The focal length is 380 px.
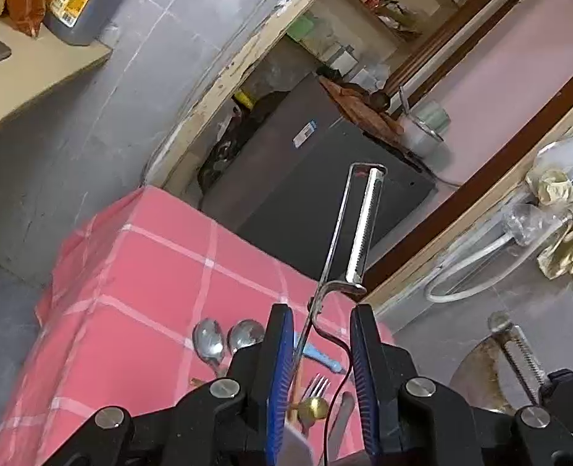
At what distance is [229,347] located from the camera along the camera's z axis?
1.208 feet

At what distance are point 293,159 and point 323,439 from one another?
0.96 m

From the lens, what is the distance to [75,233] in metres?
0.53

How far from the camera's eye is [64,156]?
724 mm

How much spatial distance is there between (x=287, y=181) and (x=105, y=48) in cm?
72.8

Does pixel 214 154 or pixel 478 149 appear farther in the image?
pixel 214 154

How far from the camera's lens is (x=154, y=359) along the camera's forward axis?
1.001ft

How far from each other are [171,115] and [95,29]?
0.23 m

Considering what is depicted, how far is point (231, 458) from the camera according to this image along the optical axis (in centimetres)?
6.7

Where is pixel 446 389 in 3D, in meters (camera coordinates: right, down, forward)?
(0.035, 0.036, 0.075)

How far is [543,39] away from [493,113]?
1.456ft

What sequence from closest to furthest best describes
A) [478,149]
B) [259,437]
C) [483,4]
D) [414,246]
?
[259,437], [414,246], [478,149], [483,4]

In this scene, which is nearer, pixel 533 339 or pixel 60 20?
pixel 60 20

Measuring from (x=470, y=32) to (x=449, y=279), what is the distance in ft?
4.64

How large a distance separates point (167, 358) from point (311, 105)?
1.13 metres

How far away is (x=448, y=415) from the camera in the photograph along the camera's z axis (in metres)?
0.07

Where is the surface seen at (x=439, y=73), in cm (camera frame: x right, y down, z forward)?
(76.2, -80.5, 168.4)

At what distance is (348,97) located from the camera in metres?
1.28

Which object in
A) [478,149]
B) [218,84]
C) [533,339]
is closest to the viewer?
[218,84]

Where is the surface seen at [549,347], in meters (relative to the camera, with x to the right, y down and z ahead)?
(0.601, 0.275, 0.698)

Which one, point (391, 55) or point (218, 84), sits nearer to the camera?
point (218, 84)

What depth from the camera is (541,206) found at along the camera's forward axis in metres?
0.78

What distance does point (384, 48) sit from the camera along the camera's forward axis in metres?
1.88
